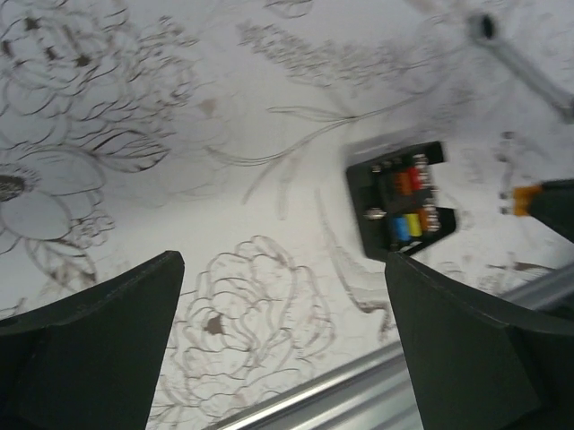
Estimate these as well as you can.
Depth of the surface at (x=413, y=210) from the viewer (centimetres)?

29.9 centimetres.

From where the camera stands, is the surface at (x=527, y=144) or the surface at (x=247, y=106) closer?

The surface at (x=247, y=106).

Find the depth of the surface at (x=201, y=126). (Unit: centimetres)

24.1 centimetres.

Depth of the surface at (x=16, y=17) from the viewer (centimetres)?

19.2 centimetres.

does the camera sit more than 20 centimetres from the surface at (x=369, y=289)
Write 1 for yes and 0 for no.

1

Using depth, how far is the surface at (x=247, y=106) from the surface at (x=269, y=24) (centimetres)?

6.5 centimetres.

Could you work out the distance between the surface at (x=16, y=17) and the surface at (x=369, y=289) (centimetres)?

31.0 centimetres.

